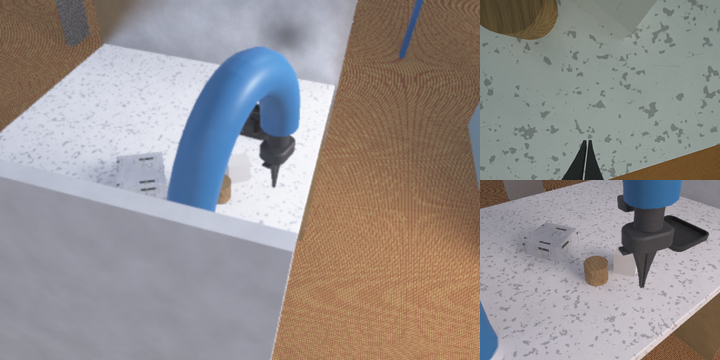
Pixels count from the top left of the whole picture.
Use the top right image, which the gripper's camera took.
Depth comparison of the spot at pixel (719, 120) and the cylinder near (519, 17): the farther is the spot at pixel (719, 120).
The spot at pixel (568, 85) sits 7.3 inches from the camera.
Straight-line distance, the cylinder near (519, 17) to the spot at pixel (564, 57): 2.4 inches.
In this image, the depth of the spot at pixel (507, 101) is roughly 7.4 inches.
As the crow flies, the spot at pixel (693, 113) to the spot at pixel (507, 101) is 7.9 inches.
